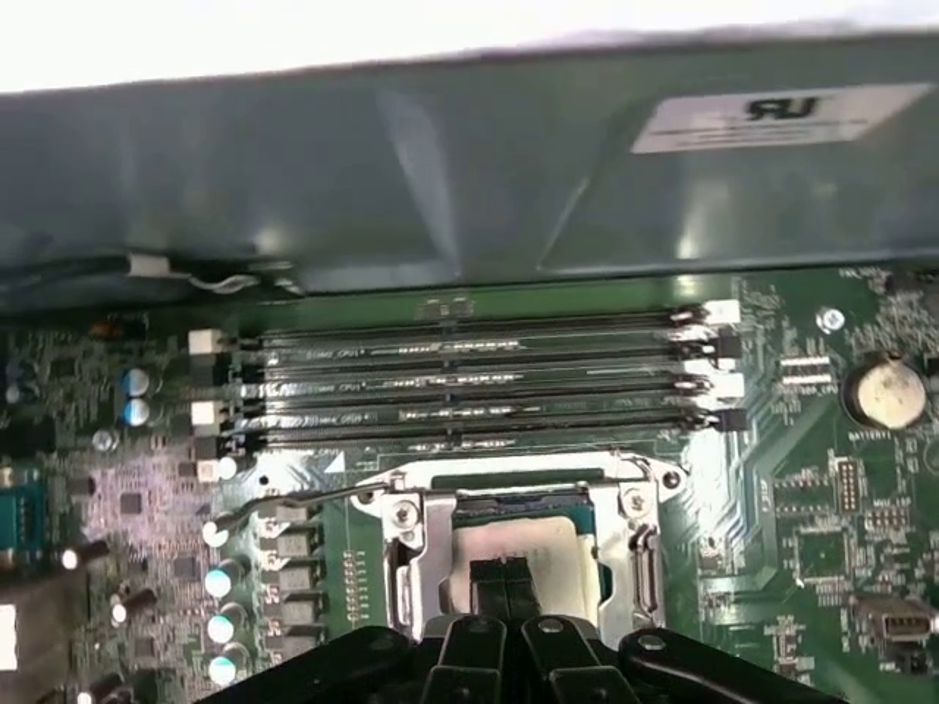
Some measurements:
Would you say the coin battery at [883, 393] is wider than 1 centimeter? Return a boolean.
True

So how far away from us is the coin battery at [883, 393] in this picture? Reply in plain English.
17.2 centimeters or so.

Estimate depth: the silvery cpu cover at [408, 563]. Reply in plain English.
It's 17.3 centimeters away.

